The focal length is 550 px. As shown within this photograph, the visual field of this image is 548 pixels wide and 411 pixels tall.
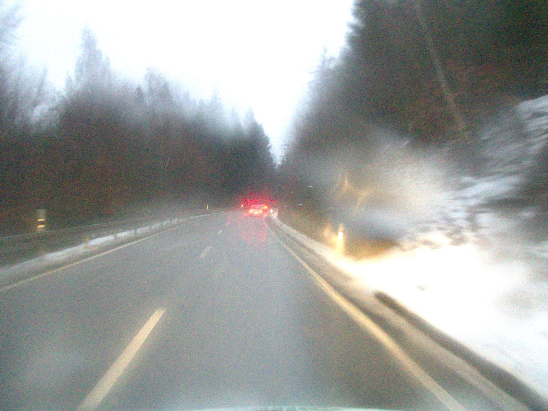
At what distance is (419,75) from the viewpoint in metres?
20.2

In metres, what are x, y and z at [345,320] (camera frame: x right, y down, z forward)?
(0.98, 1.49, 7.56)

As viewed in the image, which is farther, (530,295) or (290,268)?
(290,268)

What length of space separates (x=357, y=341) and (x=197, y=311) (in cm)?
260

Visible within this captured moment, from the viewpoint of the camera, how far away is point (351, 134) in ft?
141

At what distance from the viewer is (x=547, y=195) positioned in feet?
33.8

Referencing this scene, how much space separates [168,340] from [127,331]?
1.85 feet

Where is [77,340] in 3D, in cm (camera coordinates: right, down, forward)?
(-225, 147, 633)

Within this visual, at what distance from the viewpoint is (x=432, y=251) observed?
12.6m

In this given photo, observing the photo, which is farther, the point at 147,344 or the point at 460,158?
the point at 460,158

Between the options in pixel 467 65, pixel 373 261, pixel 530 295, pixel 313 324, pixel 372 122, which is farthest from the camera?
pixel 372 122

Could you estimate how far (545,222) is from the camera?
10019 millimetres

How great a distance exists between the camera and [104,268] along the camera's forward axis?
12.9 metres

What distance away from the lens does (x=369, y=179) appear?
23.4 metres

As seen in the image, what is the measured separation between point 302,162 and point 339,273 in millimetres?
43905

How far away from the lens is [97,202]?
112 ft

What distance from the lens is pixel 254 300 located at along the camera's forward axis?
9039 millimetres

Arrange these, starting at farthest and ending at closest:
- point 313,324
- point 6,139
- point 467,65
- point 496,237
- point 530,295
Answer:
point 6,139 > point 467,65 > point 496,237 > point 530,295 > point 313,324

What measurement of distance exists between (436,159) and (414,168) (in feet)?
8.44

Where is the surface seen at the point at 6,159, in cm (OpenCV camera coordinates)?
(-1022, -168, 2101)

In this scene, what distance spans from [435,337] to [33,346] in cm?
456

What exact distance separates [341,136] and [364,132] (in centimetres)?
288

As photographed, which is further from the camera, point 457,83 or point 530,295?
point 457,83
